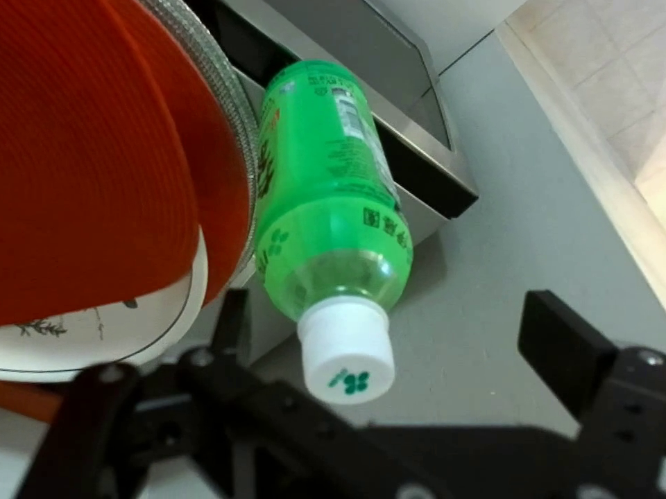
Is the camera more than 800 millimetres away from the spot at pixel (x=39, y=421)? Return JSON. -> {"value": false}
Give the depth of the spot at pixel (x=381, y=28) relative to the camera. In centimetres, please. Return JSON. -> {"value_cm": 50.6}
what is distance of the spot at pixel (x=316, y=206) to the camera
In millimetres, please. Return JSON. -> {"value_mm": 195}
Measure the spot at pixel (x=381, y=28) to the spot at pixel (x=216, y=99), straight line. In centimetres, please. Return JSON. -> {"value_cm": 26.1}
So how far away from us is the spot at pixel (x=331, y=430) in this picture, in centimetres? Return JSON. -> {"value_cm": 8.5}
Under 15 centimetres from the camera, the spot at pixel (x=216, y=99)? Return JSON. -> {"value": false}
